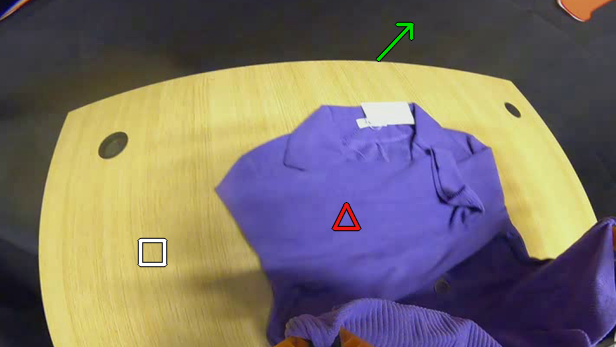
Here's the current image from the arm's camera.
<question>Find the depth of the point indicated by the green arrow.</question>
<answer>410 mm</answer>
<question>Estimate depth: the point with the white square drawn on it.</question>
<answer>279 mm</answer>
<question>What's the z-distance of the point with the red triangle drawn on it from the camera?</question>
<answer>326 mm</answer>
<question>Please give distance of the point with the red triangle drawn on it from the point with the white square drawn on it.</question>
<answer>241 mm</answer>
